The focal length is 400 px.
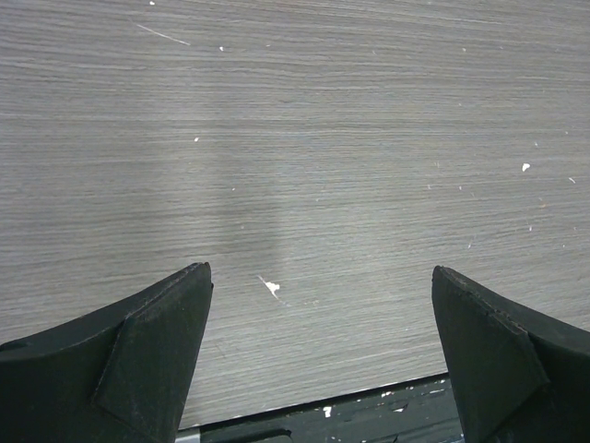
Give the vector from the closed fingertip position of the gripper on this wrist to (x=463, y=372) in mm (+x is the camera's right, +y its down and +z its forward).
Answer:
(39, 25, -38)

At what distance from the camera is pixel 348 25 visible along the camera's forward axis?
0.333 metres

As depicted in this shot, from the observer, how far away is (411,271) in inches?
13.86

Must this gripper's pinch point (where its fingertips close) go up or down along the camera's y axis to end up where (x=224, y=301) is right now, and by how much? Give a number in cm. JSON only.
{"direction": "down", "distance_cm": 4.3}

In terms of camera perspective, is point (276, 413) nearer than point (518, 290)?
Yes

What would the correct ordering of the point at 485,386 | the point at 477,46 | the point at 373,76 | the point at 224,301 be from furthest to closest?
the point at 477,46 → the point at 373,76 → the point at 224,301 → the point at 485,386

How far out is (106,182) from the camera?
291 mm

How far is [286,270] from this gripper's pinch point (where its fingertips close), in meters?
0.177

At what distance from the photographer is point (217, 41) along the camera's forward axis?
0.308m

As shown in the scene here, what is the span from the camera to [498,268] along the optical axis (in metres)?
0.375

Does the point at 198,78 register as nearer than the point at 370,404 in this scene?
Yes

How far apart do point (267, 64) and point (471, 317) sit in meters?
0.270

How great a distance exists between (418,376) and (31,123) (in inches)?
14.35

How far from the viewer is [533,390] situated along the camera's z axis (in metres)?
0.073

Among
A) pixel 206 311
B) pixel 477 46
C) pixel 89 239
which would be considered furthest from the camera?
pixel 477 46

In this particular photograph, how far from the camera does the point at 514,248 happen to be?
1.247 feet

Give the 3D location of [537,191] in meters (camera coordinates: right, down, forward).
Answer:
(0.248, -0.031, 0.386)

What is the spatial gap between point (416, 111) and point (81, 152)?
0.883 feet

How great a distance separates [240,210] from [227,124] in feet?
0.220

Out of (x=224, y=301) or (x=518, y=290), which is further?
(x=518, y=290)

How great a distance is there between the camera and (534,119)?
0.383 meters

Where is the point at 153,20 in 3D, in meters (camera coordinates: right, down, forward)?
(-0.102, -0.145, 0.297)

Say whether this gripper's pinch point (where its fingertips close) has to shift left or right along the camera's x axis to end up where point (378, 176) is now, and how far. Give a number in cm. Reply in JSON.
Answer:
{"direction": "right", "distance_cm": 6.3}

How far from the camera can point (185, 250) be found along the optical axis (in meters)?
0.305

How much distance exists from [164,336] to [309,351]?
23.8 centimetres

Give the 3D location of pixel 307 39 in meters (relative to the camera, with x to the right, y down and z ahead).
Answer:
(0.011, -0.149, 0.325)

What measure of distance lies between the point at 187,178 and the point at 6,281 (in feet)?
0.443
